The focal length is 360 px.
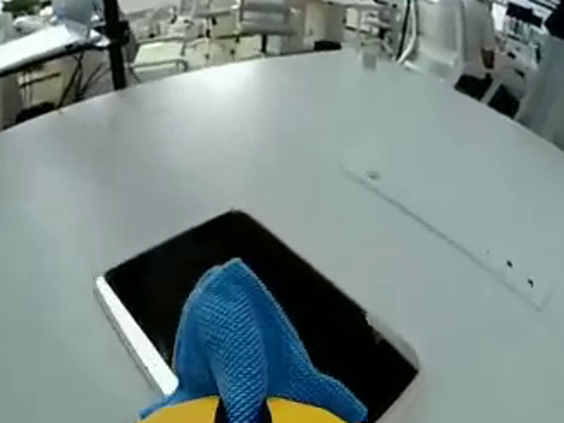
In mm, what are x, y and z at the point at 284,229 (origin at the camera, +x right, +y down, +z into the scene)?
(3, 18, 361)

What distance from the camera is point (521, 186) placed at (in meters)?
0.508

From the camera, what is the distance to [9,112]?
1.527 metres

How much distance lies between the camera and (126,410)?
0.200 m

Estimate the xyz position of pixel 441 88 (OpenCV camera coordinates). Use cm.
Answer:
(42.9, -32.5, 86.2)

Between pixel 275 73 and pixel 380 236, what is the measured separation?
0.539 meters

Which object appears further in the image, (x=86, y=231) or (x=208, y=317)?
(x=86, y=231)

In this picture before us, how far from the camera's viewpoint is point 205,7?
365.3cm

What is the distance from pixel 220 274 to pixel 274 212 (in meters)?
0.242

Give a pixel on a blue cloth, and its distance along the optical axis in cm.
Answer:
[243,358], 11.5 cm

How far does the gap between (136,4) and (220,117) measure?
455.3 centimetres

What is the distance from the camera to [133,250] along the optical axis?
1.039 feet

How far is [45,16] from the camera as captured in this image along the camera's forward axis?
68.05 inches

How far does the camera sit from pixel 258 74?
0.756 meters

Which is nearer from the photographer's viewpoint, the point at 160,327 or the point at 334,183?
the point at 160,327

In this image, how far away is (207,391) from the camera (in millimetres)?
111

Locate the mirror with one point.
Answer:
[324,306]

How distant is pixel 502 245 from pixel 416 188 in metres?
0.134

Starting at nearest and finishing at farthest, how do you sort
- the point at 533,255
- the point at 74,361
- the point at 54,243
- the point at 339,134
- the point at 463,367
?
the point at 74,361 → the point at 463,367 → the point at 54,243 → the point at 533,255 → the point at 339,134
